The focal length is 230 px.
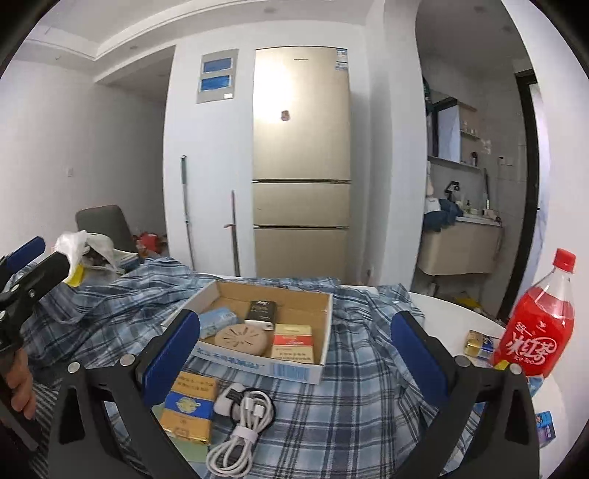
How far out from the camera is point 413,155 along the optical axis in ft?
3.71

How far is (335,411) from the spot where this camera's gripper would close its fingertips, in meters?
0.18

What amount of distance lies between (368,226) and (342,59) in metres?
1.20

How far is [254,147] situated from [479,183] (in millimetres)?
1958

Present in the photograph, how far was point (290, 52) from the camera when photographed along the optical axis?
925 mm

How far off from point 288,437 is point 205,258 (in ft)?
6.06

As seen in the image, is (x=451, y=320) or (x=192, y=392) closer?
(x=192, y=392)

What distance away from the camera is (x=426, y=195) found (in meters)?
1.23

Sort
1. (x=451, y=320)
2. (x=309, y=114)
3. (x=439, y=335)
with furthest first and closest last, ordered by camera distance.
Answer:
(x=309, y=114), (x=451, y=320), (x=439, y=335)

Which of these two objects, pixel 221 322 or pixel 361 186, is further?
pixel 361 186

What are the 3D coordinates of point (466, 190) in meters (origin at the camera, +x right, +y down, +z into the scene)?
(1.530, -0.493, 1.533)

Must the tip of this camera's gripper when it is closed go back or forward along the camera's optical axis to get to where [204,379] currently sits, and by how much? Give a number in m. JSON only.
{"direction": "forward", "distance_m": 0.087}

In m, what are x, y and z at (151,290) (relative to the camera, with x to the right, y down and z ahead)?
(-0.316, 0.098, 0.424)

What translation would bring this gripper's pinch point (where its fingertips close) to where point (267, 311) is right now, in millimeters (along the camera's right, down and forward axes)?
(-47, 77, 254)

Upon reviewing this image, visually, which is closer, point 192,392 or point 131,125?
point 192,392

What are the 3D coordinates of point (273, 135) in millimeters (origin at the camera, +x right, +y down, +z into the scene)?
(-105, -576, 1084)

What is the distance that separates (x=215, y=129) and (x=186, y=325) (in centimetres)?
182.6

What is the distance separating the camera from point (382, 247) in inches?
53.47

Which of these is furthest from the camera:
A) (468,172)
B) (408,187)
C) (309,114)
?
(468,172)

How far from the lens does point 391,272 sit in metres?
1.36

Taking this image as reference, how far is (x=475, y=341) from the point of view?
0.26m

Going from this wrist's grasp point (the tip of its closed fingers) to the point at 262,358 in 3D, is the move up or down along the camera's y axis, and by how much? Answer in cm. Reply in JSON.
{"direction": "down", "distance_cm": 10.0}

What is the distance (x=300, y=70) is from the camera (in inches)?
37.80

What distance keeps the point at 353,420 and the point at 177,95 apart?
222.9 cm

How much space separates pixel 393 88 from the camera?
3.338 feet

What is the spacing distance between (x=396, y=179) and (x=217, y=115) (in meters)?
1.40

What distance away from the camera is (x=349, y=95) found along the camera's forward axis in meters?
0.99
